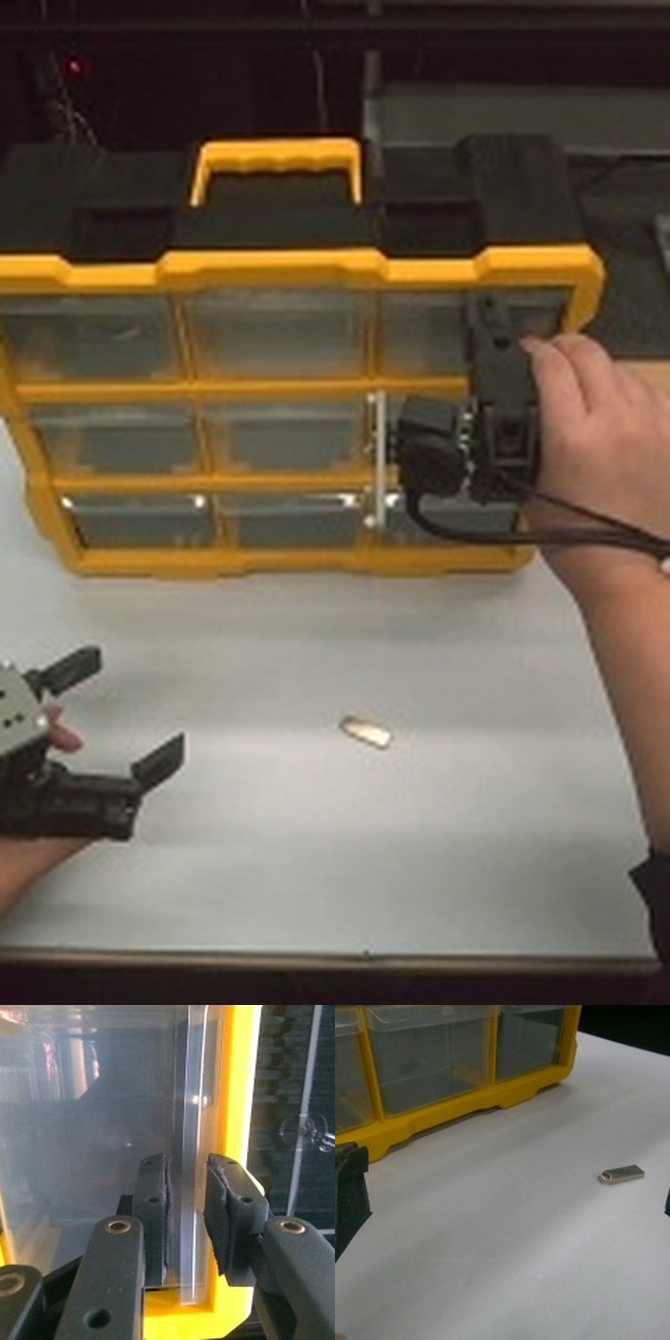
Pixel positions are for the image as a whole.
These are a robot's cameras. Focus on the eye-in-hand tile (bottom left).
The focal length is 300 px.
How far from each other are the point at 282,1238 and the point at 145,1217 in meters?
0.033

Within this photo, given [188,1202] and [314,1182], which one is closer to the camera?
[188,1202]

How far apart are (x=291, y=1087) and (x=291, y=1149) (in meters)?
0.400

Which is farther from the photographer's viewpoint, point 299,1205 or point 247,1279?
point 299,1205

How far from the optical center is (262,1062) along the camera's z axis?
1904 mm

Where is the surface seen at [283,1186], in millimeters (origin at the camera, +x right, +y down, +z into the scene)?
(809, 101, 2118)

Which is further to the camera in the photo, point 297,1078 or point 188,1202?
point 297,1078

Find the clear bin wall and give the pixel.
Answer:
(189, 1215)

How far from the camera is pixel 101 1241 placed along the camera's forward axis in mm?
68

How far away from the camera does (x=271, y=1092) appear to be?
1948 mm

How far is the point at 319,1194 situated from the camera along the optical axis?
2.167 m

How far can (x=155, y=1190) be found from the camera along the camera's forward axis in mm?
88

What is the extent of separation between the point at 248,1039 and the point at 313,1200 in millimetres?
2336

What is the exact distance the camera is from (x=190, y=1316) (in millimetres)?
124

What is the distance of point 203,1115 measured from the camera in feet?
0.305

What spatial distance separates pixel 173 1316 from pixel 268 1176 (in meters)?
2.084

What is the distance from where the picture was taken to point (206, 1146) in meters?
0.096

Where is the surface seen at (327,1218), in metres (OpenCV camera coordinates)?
(1.169, 0.342, 2.231)
